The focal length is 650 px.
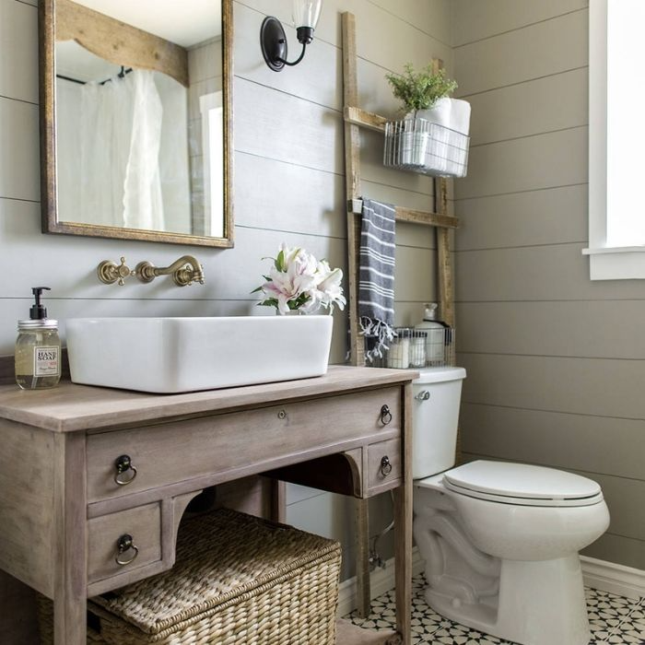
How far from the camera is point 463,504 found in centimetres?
198

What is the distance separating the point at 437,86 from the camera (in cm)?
218

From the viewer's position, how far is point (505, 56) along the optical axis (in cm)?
252

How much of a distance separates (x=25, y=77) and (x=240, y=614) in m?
1.17

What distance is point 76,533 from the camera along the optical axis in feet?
3.22

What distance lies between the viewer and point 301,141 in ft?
6.54

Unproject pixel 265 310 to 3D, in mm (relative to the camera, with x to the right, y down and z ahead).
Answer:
(-164, -33, 1892)

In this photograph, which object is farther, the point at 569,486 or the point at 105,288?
the point at 569,486

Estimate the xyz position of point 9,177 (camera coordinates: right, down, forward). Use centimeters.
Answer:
(-64, -30, 133)

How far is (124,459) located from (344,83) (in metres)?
1.52

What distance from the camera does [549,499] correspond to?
6.07 ft

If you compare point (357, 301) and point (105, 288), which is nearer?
point (105, 288)

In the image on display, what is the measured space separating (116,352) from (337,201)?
1.08 meters

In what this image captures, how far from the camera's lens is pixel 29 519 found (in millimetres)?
1045

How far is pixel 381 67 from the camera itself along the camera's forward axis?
230cm

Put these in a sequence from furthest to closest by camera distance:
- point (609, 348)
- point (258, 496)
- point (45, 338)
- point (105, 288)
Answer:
point (609, 348), point (258, 496), point (105, 288), point (45, 338)

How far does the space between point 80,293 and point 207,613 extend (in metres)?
0.73

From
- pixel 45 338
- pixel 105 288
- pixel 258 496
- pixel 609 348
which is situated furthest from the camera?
pixel 609 348

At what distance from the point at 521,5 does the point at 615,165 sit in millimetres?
726

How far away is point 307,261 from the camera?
1629 millimetres

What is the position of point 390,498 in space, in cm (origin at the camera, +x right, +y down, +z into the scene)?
(24, 63, 233)

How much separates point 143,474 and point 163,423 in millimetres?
89
